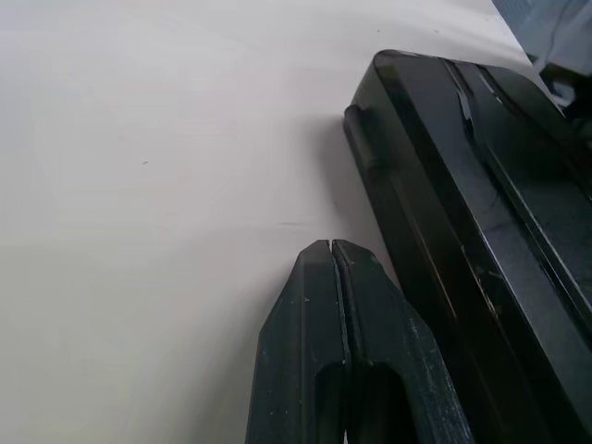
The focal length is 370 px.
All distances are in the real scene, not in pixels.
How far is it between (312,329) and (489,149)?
0.259 ft

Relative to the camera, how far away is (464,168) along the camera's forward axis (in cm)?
9.5

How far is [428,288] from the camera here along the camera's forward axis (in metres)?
0.09

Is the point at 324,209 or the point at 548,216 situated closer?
the point at 548,216

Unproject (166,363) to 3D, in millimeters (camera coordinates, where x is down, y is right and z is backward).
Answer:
(32, -29, -82)

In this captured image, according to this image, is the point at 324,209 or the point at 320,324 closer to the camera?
the point at 320,324

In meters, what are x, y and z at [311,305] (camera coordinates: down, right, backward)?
(0.015, 0.003, -0.065)

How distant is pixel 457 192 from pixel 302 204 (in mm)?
48

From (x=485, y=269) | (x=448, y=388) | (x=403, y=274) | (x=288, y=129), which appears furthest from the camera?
(x=288, y=129)

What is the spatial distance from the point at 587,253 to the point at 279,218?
0.08 meters

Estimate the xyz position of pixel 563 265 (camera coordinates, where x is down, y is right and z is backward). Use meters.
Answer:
(0.010, 0.061, -0.082)

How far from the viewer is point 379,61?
0.12 meters

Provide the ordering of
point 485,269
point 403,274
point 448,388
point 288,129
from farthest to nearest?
point 288,129, point 403,274, point 485,269, point 448,388

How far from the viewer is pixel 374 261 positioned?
0.263 feet

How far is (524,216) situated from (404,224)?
29 millimetres

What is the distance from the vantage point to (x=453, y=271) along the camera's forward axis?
8.4 centimetres

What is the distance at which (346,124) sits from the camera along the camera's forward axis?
0.14 metres

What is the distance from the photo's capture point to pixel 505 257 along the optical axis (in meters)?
0.08

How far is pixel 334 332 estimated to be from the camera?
0.06m

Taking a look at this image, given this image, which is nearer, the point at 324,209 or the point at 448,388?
the point at 448,388

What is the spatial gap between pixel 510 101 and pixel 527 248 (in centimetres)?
6.9

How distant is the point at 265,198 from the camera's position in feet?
0.38

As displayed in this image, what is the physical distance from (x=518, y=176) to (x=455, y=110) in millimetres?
29
